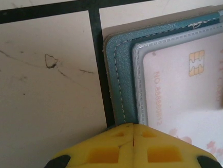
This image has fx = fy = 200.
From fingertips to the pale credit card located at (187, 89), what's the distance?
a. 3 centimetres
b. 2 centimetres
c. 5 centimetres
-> a.
